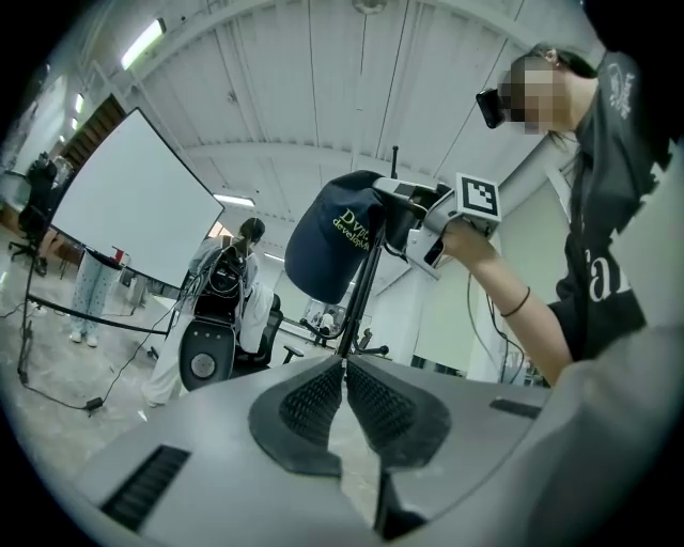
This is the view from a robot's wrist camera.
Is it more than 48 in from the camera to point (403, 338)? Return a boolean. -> true
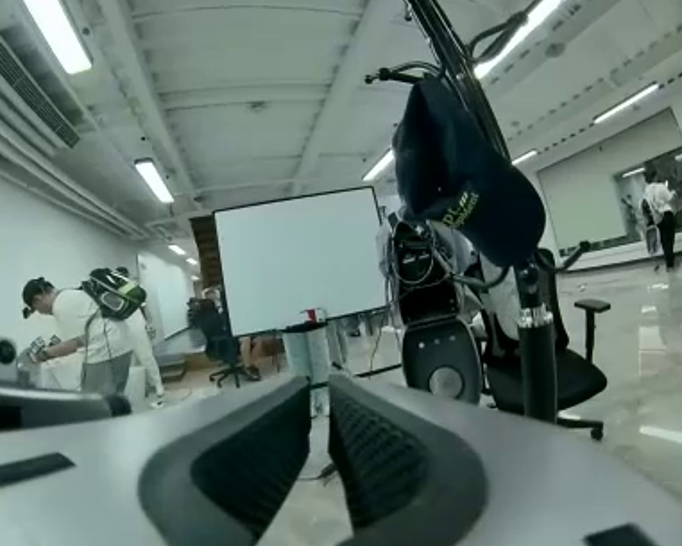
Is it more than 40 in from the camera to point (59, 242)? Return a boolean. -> true
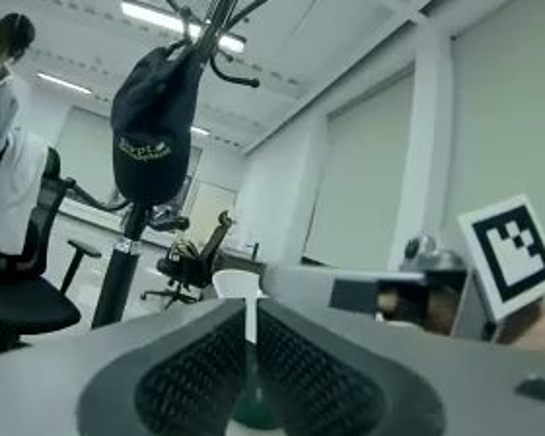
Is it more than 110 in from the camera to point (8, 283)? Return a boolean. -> false
